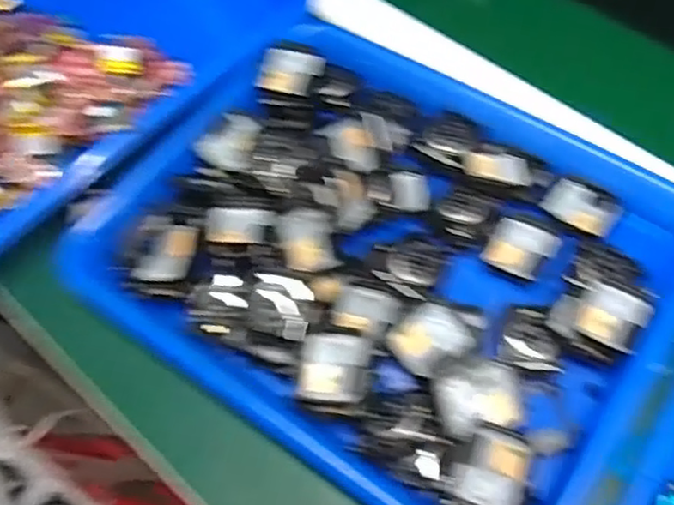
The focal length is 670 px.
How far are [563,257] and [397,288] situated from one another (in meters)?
0.101

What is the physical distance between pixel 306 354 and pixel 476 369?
9.5 cm

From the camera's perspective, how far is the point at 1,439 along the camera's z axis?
734mm

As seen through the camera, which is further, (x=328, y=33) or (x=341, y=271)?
(x=328, y=33)

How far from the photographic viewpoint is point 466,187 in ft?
1.389

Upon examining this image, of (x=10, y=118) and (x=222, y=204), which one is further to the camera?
(x=10, y=118)

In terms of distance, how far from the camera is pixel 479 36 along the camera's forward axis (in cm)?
66.3

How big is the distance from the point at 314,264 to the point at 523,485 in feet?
0.568

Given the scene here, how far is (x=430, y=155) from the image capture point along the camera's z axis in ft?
1.428

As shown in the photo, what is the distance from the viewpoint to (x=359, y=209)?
1.370ft

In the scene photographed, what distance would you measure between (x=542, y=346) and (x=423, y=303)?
0.235 ft

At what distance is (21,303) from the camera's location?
45.6 centimetres

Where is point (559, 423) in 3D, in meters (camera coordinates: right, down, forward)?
(0.119, 0.090, 0.341)

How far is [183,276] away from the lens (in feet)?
1.404

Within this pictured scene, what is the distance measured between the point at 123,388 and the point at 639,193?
0.333m

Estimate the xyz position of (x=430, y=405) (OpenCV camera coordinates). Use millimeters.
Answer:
(52, 81, 355)

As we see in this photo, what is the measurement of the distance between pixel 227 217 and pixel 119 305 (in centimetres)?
7.9

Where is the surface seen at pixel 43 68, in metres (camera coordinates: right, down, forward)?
(-0.192, -0.126, 0.500)

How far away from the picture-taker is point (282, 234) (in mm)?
419

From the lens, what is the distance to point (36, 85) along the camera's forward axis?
0.480m

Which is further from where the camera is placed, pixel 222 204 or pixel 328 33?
pixel 328 33
